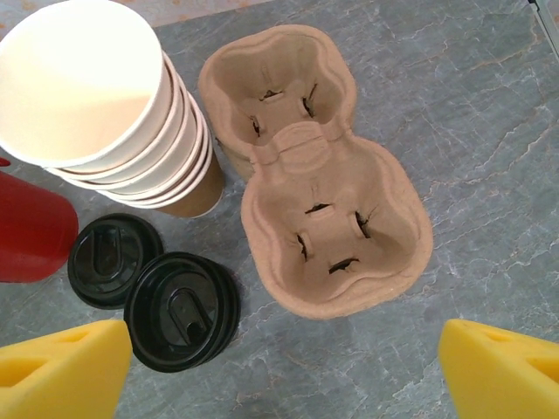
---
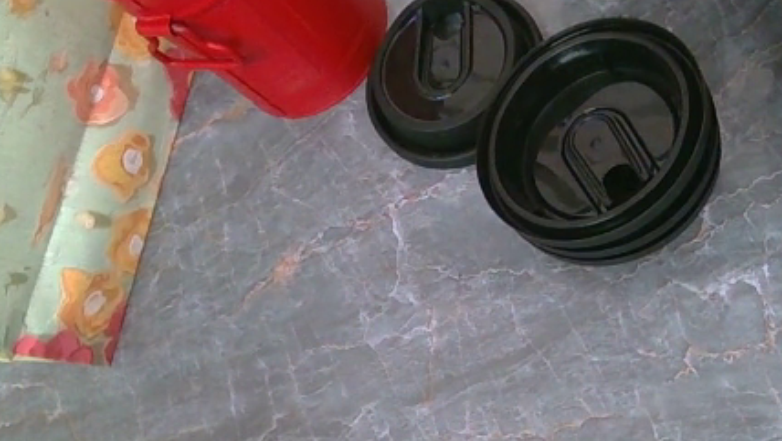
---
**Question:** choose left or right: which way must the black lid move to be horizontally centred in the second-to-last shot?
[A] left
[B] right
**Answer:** [B]

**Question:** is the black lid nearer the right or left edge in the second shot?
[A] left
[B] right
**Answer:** [B]

